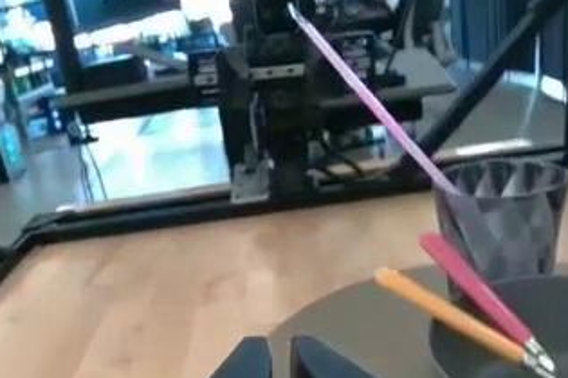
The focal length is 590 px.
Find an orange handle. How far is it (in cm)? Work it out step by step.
Position in the image: (392, 281)
Opposite edges: (377, 270), (521, 358)
Apparent size = √((521 - 377)² + (358 - 270)²) = 169 px
Real size ≈ 9.7 cm
Depth = focal length · real size / apparent size = 590 · 9.7 / 169 = 33.9 cm
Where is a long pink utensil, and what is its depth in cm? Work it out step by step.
Position in the image: (460, 272)
Opposite edges: (421, 234), (553, 365)
Apparent size = √((553 - 421)² + (365 - 234)²) = 186 px
Real size ≈ 11.4 cm
Depth = focal length · real size / apparent size = 590 · 11.4 / 186 = 36.2 cm
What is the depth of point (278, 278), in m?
0.591
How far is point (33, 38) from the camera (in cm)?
506.5
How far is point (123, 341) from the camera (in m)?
0.529
